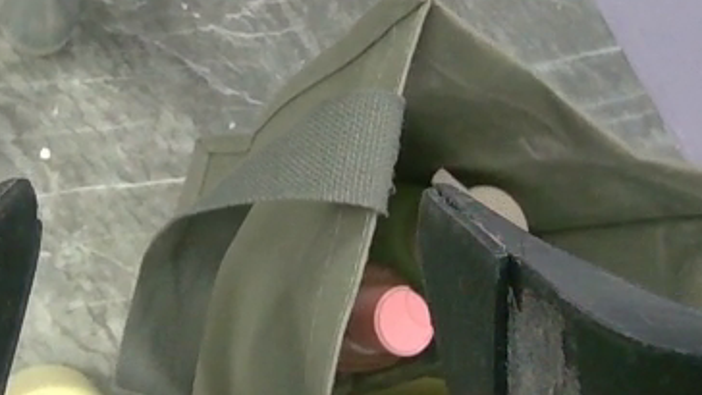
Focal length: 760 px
[INFO] the canvas bag at 249,278 approach depth from the jaw tips: 5.9 cm
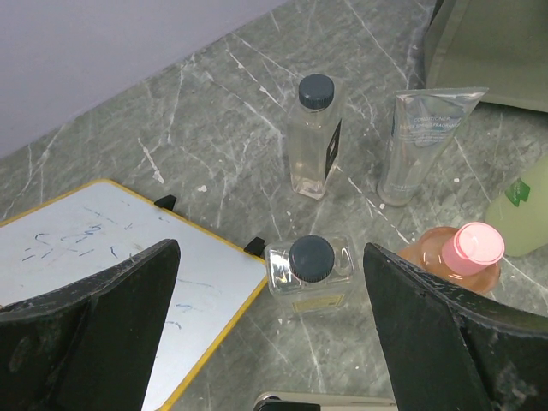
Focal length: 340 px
[INFO] the white board at 84,233 approach depth from the jaw tips: 15.0 cm
